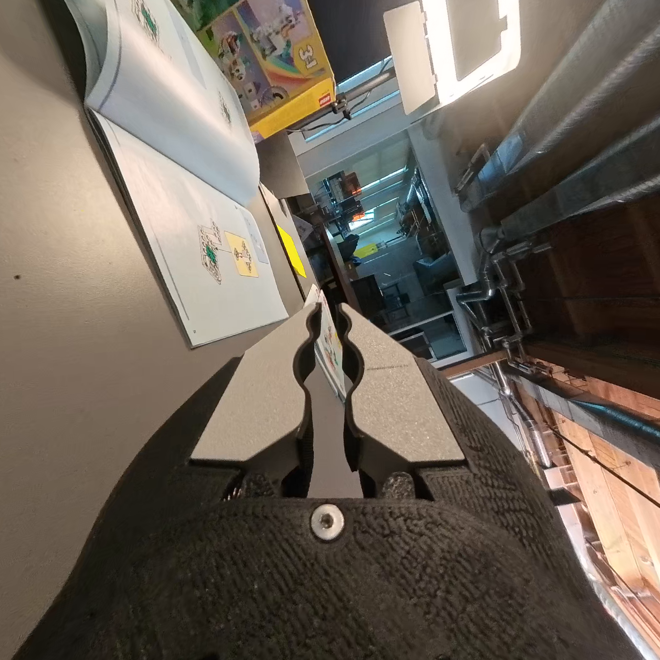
(1) What is the distance between the camera and the spot at (81, 507) in centimeters?
Solution: 7.8cm
(2) does the spot at (49, 604) sit further than 5.1cm away from the lens
Write 1 for yes and 0 for no.
Solution: 1
(3) Which is the closer of the two, the lego box seen at (271, 60) or the grey table seen at (53, 250)?
Solution: the grey table
(4) The open instruction booklet seen at (200, 228) — depth in centimeters?
Solution: 19.1cm
(5) How distant is the lego box seen at (271, 60) from the open instruction booklet seen at (200, 228) in centimeters?
Solution: 25.3cm
(6) Is the spot at (23, 431) or is the spot at (209, 279) the farther one from the camera?
Solution: the spot at (209, 279)
